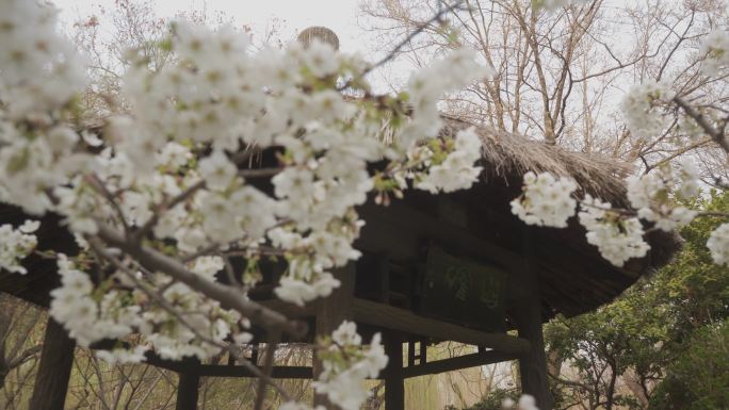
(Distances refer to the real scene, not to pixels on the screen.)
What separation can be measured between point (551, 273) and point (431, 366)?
4.14 ft

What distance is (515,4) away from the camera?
8.84m

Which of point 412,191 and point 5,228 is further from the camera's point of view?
point 412,191

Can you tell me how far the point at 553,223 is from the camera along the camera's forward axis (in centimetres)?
203

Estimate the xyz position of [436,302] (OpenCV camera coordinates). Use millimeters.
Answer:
(449, 611, 3502)

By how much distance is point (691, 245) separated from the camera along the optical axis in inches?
264

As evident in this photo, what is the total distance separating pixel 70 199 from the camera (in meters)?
1.11

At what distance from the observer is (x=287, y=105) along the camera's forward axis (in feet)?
3.37

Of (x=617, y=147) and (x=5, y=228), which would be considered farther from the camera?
(x=617, y=147)

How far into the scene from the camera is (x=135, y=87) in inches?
36.1

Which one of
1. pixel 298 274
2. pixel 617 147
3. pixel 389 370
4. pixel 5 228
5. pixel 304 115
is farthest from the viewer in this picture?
pixel 617 147

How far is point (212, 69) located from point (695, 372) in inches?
222

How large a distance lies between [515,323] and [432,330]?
83.9 inches

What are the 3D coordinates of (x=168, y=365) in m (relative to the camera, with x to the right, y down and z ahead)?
(-1.67, 1.38, 4.81)

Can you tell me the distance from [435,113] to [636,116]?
1.79 metres

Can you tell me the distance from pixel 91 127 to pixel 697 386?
17.3ft

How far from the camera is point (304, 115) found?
104 centimetres

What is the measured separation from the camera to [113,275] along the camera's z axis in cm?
140

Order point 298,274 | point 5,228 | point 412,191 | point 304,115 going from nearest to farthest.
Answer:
point 304,115
point 298,274
point 5,228
point 412,191

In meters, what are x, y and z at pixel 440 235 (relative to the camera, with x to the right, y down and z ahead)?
(0.49, 0.20, 3.62)

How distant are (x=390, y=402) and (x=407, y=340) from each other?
0.69m

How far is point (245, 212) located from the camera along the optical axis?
3.52 ft

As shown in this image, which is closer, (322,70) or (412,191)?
(322,70)
